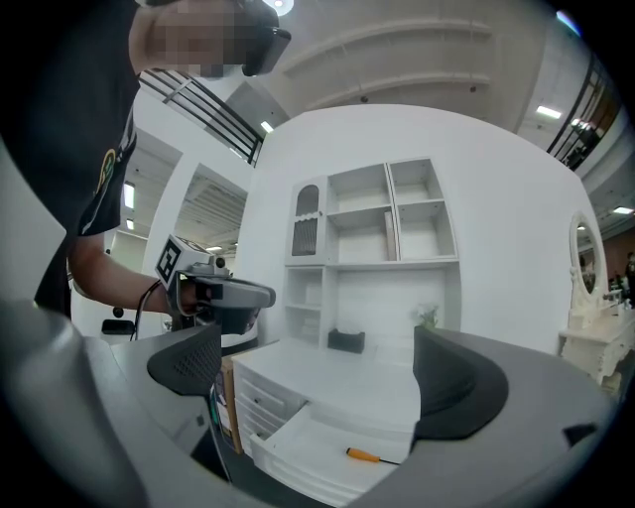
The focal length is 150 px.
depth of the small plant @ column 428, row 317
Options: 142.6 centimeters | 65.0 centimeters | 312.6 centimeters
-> 65.0 centimeters
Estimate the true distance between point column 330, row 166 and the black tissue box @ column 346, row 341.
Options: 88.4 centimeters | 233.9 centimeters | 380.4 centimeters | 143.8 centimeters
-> 143.8 centimeters
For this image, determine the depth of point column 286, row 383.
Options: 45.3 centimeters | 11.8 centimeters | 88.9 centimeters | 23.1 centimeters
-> 45.3 centimeters
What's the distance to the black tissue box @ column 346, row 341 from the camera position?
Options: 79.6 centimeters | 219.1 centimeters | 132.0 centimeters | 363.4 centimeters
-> 79.6 centimeters
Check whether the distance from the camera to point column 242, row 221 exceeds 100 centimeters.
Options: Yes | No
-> Yes
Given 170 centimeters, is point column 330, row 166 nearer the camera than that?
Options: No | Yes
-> Yes
